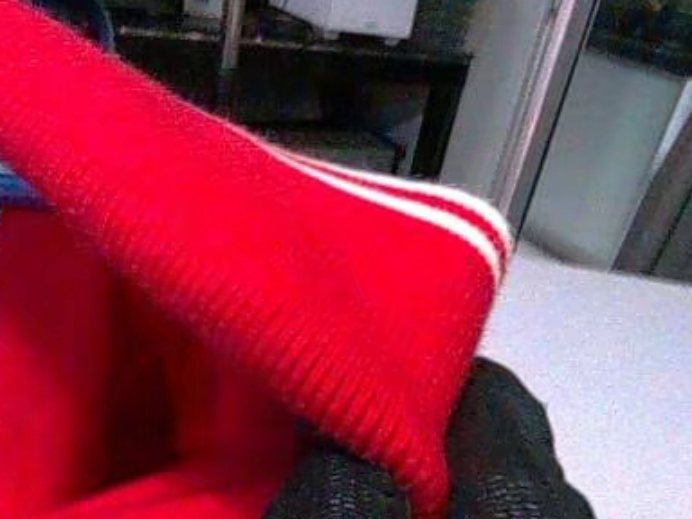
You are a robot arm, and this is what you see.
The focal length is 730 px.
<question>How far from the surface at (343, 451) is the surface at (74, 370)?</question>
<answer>about 7.8 cm</answer>
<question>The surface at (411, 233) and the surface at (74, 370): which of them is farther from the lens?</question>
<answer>the surface at (74, 370)</answer>
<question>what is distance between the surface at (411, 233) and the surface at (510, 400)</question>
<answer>about 2.4 cm</answer>
